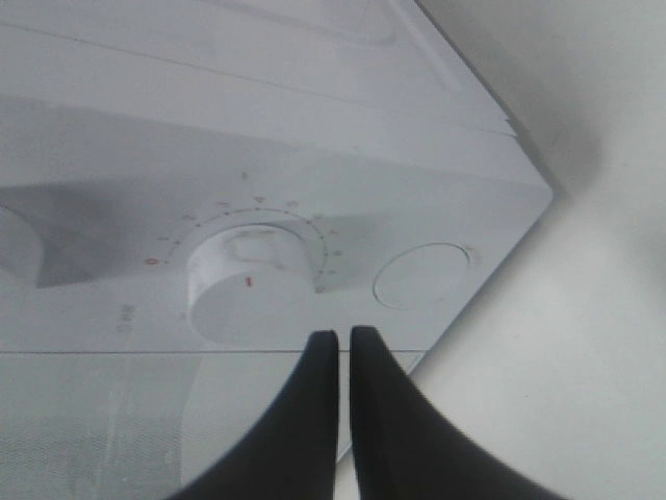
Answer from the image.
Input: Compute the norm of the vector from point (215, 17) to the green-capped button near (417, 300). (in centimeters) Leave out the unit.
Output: not visible
